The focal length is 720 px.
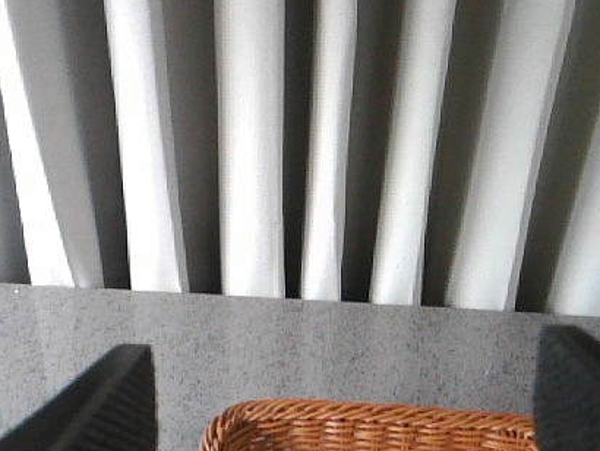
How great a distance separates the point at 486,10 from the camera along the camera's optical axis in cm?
57.9

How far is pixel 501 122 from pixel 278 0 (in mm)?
217

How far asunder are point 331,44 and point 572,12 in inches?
7.82

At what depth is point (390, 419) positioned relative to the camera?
490mm

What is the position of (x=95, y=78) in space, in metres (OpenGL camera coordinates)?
(-0.181, 0.132, -0.657)

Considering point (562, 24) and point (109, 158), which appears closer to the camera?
point (562, 24)

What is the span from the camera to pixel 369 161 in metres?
0.668

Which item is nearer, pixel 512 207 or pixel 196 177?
pixel 512 207

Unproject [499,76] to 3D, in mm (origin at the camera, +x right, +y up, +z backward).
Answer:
(170, 127, -597)

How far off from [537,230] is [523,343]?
0.114m

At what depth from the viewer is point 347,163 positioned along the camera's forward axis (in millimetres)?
661

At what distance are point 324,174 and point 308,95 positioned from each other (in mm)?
73

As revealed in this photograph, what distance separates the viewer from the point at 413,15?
57.7 centimetres

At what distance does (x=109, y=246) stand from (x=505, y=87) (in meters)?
0.415

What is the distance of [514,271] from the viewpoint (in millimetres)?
689

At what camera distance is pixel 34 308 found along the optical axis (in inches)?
27.42

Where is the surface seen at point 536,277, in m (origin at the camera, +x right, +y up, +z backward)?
(0.244, -0.054, -0.727)

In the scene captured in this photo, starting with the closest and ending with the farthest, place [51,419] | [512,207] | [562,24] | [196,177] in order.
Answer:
1. [51,419]
2. [562,24]
3. [512,207]
4. [196,177]

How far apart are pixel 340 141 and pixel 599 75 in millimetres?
233

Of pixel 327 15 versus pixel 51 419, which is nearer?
pixel 51 419

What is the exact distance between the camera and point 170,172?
66.2cm

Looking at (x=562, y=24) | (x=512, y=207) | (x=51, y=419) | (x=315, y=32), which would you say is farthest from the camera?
(x=512, y=207)

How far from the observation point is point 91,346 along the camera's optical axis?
65.2 centimetres
